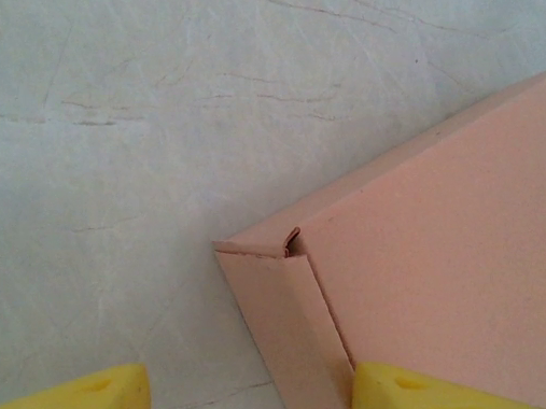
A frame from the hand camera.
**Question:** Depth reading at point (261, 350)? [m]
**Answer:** 0.123

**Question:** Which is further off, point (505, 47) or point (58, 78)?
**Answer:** point (505, 47)

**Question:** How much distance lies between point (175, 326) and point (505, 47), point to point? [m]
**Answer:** 0.187

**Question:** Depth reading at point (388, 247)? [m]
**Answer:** 0.099

